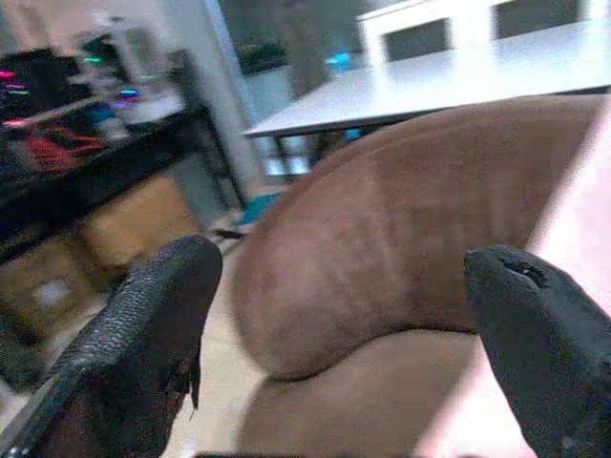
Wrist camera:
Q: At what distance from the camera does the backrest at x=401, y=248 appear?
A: 0.679 metres.
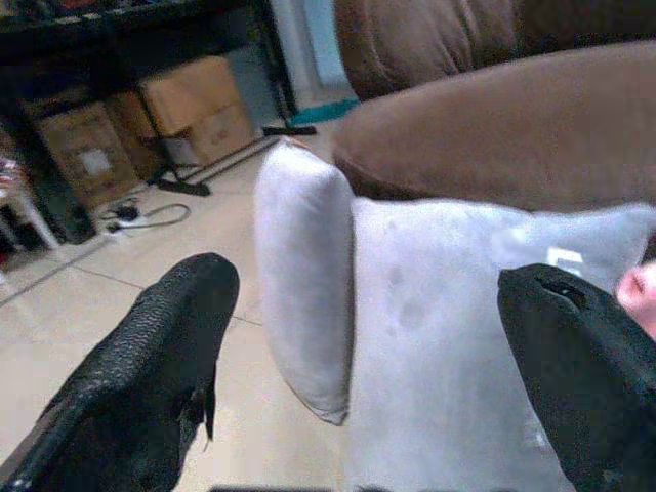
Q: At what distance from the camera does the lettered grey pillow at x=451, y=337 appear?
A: 0.345 metres.
